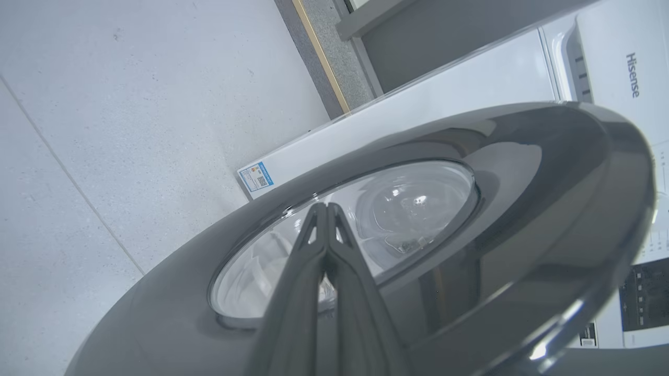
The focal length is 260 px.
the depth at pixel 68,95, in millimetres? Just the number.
519

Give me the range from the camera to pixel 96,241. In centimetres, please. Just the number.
51.3

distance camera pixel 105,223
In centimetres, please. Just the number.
53.1

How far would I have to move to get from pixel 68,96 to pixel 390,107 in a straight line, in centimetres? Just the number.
66.9

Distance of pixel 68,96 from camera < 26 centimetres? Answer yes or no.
no

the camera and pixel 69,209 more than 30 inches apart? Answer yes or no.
no

